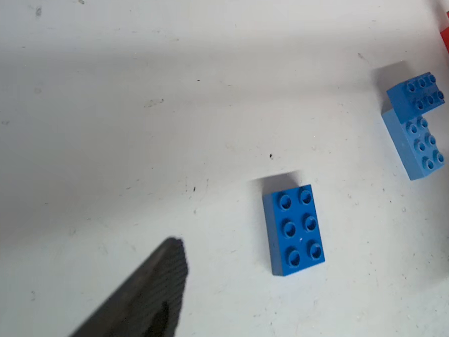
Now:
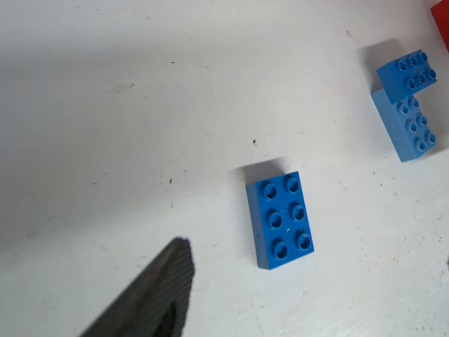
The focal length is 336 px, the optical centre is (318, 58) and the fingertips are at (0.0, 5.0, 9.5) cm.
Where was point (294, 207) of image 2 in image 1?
[307, 218]
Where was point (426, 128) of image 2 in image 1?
[434, 148]
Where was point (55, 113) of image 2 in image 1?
[94, 124]
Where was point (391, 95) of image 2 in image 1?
[400, 115]
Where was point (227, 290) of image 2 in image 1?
[243, 295]
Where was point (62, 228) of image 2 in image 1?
[99, 227]
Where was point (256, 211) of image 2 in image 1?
[272, 220]
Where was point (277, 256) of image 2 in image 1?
[290, 264]
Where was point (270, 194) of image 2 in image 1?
[285, 205]
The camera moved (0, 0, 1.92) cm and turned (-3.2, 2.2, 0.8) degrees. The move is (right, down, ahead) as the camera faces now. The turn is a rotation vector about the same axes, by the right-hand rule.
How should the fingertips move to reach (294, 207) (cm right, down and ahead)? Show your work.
Same point in image 1: (307, 218)
Lens distortion: small, but non-square pixels can throw off triangulation
Depth by eye ≈ 21.7 cm
Right of the camera ≈ -1.6 cm
Down from the camera ≈ 9.0 cm
Offset = (right, down, depth) - fingertips = (-1.6, 9.0, 21.7) - (0.0, 5.0, 9.5) = (-1.6, 4.0, 12.2) cm
Is that point where the fingertips would close? no
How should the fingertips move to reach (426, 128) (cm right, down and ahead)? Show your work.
Same point in image 1: (434, 148)
Lens distortion: small
Corrected for the turn = (434, 148) rotated by (3.2, -2.2, -0.8) degrees = (419, 126)
Disparity in x = 419 - 426 = -7 px, too small to triangulate
Depth by eye ≈ 30.3 cm
Right of the camera ≈ 9.8 cm
Down from the camera ≈ 6.0 cm
Offset = (right, down, depth) - fingertips = (9.8, 6.0, 30.3) - (0.0, 5.0, 9.5) = (9.8, 1.0, 20.8) cm
Is that point where the fingertips would close? no
